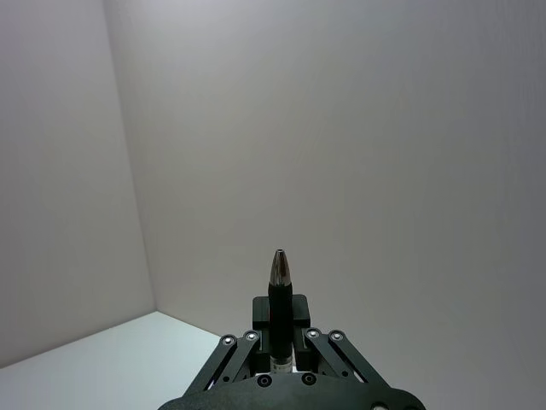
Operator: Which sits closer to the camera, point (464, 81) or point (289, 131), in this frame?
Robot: Point (464, 81).
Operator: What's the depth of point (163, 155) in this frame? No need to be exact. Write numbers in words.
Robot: Seven hundred forty-eight millimetres.
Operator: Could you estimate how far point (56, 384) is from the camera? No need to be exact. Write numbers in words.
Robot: Five hundred ninety-nine millimetres.
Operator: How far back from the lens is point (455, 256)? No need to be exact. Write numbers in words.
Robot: Three hundred forty-one millimetres.
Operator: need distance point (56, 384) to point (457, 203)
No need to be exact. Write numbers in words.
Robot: Seven hundred nine millimetres.
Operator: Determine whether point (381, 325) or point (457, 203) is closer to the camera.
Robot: Point (457, 203).
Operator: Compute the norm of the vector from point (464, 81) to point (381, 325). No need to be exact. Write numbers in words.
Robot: Two hundred eighty-seven millimetres.
